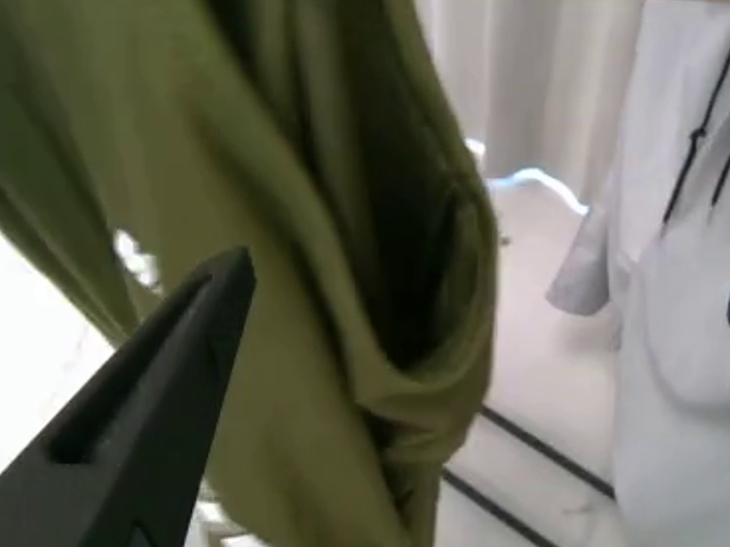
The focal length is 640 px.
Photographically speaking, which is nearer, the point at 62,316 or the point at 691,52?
the point at 691,52

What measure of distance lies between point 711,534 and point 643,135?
0.375 m

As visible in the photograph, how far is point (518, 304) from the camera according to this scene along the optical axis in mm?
1364

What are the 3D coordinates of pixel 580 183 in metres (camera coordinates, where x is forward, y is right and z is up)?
(1.488, 0.517, 0.216)

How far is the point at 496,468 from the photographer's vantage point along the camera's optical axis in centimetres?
112.9

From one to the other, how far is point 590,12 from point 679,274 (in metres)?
0.843

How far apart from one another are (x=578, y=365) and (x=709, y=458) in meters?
0.761

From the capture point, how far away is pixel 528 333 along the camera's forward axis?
1.310 m

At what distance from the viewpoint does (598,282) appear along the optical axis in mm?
857

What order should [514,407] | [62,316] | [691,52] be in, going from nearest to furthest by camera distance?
[691,52]
[514,407]
[62,316]

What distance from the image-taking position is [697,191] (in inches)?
19.21

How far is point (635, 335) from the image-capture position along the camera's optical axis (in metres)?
0.625

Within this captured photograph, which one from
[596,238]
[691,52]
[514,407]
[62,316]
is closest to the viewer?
[691,52]

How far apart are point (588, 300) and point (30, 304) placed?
121.6 centimetres

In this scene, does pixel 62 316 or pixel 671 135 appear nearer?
pixel 671 135

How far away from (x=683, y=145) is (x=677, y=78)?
0.203 feet

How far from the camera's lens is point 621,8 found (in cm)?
112.2

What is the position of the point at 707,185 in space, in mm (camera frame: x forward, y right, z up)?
(473, 268, 70)

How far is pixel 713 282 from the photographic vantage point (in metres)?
0.472

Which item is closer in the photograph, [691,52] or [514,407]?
[691,52]

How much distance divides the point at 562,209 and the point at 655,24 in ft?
3.383

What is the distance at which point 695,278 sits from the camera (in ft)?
1.639

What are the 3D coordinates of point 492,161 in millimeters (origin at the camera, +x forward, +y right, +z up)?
(1553, 317, 275)
